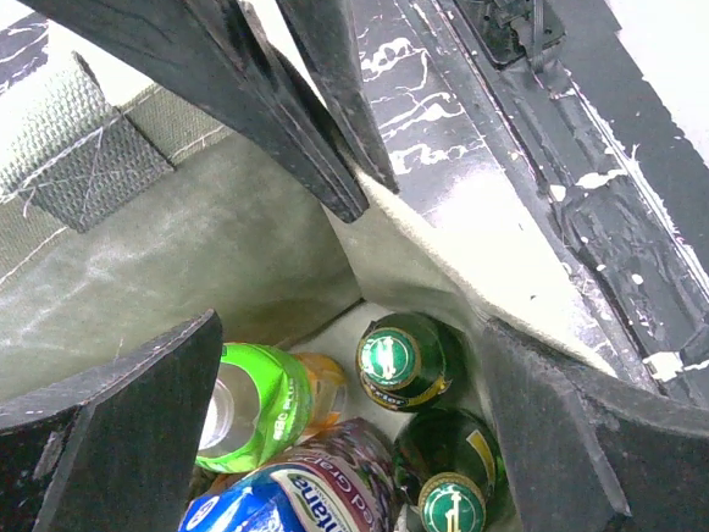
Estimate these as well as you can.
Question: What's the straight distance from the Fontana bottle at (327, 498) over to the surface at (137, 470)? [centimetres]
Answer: 13.4

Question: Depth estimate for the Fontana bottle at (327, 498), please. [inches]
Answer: 8.2

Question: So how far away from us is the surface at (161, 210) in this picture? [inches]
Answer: 6.8

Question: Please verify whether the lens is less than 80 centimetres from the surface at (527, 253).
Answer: Yes.

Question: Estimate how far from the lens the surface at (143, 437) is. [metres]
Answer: 0.096

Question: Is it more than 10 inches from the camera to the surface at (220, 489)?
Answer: No.

